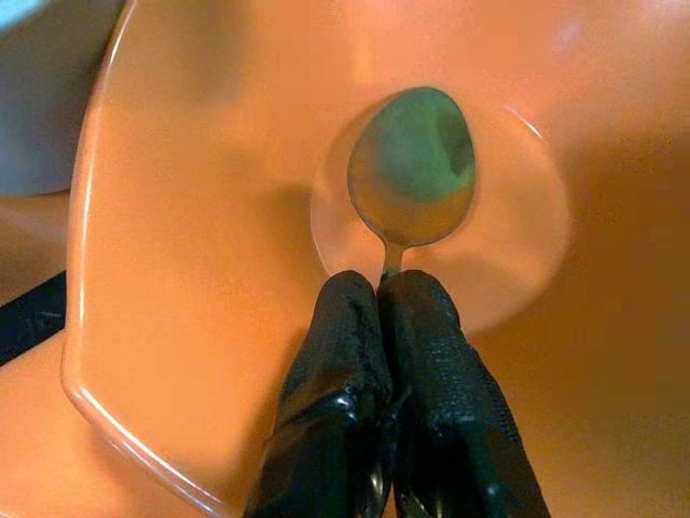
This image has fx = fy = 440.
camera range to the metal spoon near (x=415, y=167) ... 5.3 inches
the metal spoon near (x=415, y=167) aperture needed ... 1.7 inches
